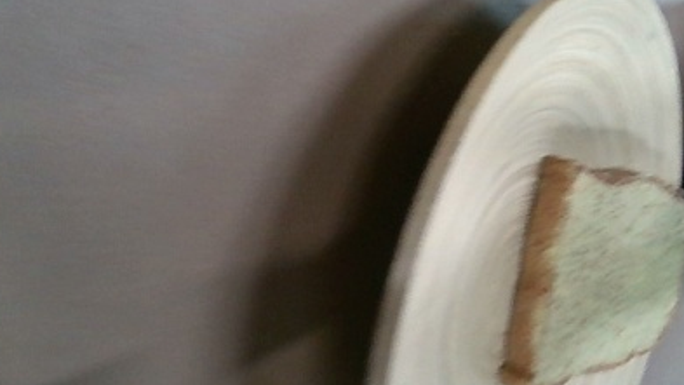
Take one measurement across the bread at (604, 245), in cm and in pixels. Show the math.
True size ≈ 10.0 cm
Edge pixels: (581, 374), (619, 170)
Apparent size = √((619 − 581)² + (374 − 170)²) = 208 px
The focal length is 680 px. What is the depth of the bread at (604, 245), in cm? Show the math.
Depth = focal length × true size / apparent size = 680 × 10.0 / 208 = 32.7 cm
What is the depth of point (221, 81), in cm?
17.9
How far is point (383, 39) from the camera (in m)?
0.23
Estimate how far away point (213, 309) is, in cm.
19.0
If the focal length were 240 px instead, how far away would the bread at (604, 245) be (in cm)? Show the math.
Depth = focal length × true size / apparent size = 240 × 10.0 / 208 = 11.5 cm
